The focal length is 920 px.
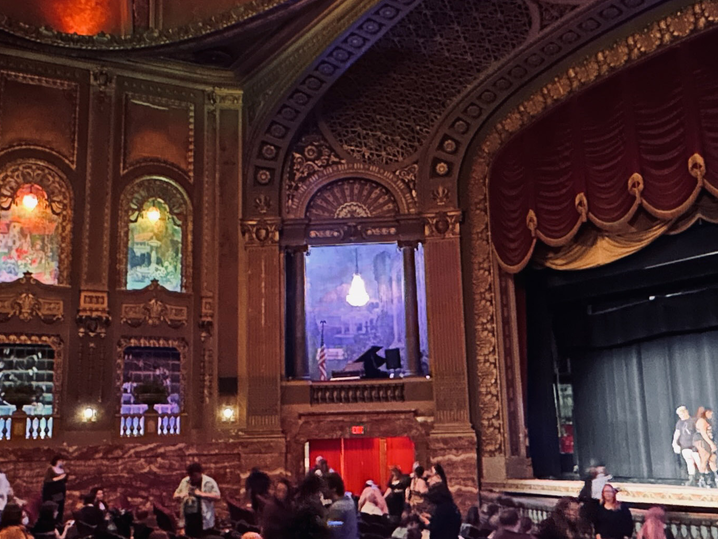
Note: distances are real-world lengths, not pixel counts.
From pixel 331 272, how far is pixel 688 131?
8.98 metres

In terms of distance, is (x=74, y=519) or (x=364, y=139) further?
(x=364, y=139)

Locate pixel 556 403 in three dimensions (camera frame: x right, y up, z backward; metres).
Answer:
(3.77, -2.52, -18.14)

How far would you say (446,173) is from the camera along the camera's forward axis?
17.3 meters

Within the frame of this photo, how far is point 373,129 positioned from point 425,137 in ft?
3.23

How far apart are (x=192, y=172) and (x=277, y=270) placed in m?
2.47

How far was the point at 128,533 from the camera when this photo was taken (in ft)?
32.7

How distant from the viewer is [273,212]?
1723 centimetres

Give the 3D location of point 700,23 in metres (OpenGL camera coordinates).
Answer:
(5.00, 3.62, -13.40)

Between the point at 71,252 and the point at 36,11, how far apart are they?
14.5 feet

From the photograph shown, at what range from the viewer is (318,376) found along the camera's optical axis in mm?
19003

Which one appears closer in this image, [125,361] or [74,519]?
[74,519]

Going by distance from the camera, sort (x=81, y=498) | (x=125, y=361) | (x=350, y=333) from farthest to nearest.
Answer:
(x=350, y=333) → (x=125, y=361) → (x=81, y=498)

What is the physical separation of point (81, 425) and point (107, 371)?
3.13 ft

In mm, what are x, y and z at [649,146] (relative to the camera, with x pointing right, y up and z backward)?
(4445, 1914, -14189)

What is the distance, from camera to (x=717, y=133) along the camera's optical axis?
13.3 meters

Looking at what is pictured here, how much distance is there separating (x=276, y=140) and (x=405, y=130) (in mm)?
2451

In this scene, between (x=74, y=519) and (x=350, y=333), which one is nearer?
(x=74, y=519)

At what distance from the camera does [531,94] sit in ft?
52.7

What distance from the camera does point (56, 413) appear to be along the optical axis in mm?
15324

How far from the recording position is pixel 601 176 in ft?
48.8

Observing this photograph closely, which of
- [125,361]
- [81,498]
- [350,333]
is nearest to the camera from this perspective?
[81,498]

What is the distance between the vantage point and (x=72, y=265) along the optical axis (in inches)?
629
